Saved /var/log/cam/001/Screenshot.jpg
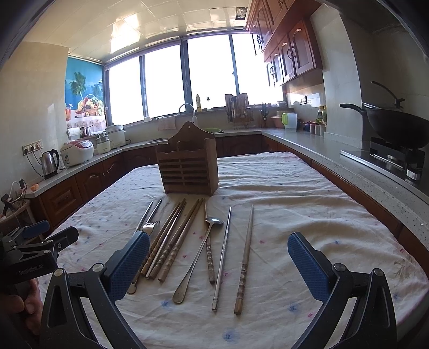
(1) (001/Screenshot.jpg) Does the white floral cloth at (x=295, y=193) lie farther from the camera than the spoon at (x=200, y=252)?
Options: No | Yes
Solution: Yes
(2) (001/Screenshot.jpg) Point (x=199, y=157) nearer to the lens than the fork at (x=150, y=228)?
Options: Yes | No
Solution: No
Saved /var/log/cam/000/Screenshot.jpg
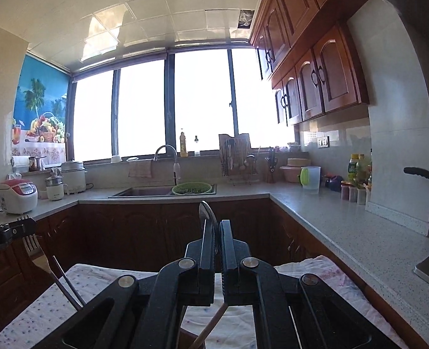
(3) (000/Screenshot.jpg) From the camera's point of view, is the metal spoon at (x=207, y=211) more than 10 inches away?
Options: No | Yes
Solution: No
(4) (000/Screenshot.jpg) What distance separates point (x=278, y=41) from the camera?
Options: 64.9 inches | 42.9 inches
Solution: 42.9 inches
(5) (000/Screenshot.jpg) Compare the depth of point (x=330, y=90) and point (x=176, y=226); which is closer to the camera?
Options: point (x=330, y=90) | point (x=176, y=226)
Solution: point (x=330, y=90)
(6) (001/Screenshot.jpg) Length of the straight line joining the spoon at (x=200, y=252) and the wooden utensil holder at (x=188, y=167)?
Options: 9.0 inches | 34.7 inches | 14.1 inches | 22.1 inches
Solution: 9.0 inches
